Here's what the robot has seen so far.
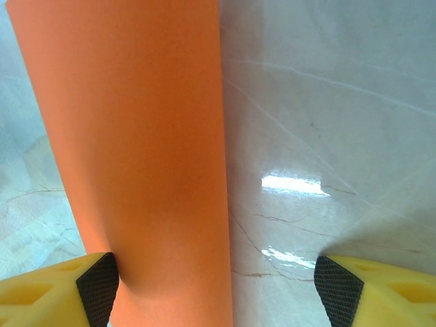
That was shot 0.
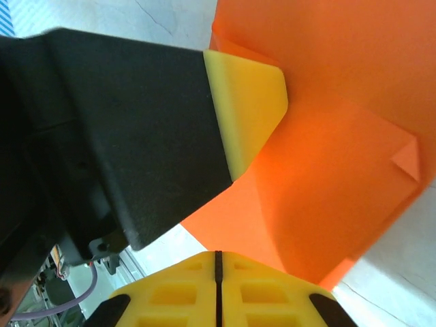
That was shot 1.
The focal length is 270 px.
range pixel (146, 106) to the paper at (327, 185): 0.068 meters
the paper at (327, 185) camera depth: 0.095 meters
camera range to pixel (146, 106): 0.064 meters
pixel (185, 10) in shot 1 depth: 0.124 meters
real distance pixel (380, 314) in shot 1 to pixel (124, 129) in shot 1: 0.105 meters
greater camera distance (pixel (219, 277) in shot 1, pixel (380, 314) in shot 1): Pixel (380, 314) in shot 1
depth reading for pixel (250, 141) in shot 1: 0.078 meters
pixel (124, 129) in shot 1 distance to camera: 0.064 meters
